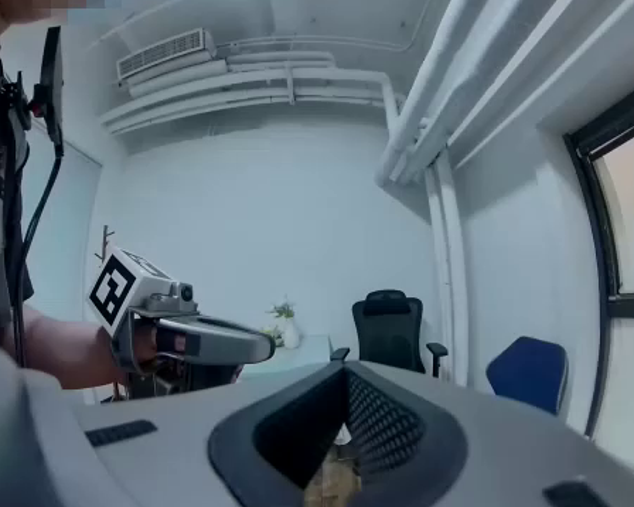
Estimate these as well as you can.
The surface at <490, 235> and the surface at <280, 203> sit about 1.600 m from each other.
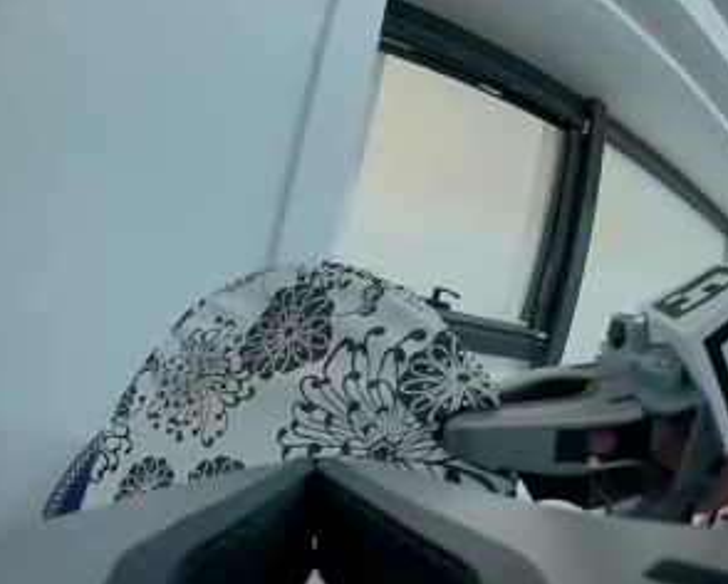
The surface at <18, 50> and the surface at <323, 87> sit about 0.561 m from each other.
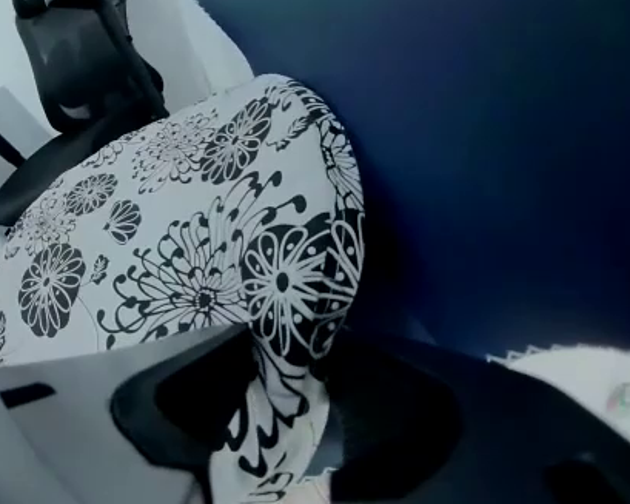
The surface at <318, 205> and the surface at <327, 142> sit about 0.036 m from each other.
